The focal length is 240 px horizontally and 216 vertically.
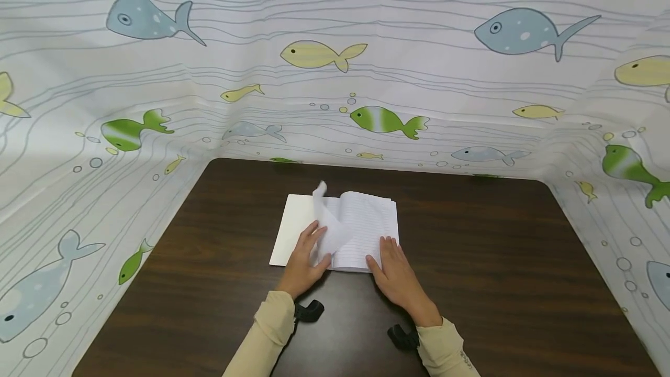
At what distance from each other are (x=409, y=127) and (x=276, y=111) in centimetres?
30.7

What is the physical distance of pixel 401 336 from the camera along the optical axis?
42.9cm

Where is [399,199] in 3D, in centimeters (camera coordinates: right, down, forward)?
(18.4, 3.7, 74.6)

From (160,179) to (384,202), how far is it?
1.773 feet

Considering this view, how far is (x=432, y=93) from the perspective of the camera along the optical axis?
469 mm

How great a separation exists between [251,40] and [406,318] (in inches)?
23.76

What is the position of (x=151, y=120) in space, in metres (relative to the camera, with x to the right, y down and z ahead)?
(-0.409, -0.163, 0.528)

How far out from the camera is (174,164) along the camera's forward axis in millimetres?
594

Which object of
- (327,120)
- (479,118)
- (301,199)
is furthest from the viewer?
(301,199)

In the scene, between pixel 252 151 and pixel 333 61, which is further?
pixel 252 151

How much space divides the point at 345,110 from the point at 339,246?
33.9cm

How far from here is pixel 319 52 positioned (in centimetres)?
42.1

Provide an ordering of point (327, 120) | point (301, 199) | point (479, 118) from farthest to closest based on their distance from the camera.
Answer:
point (301, 199)
point (327, 120)
point (479, 118)

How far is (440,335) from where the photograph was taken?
375mm

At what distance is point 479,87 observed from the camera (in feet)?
1.453

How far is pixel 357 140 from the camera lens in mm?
610

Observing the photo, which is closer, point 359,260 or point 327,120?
point 359,260

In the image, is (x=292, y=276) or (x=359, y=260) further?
(x=359, y=260)

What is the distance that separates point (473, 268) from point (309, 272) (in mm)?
358

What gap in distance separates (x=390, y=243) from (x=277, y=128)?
1.368ft

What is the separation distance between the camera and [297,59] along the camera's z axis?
0.430 meters

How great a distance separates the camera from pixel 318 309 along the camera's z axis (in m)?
0.462

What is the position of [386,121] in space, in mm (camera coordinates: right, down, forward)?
(105, -166, 543)
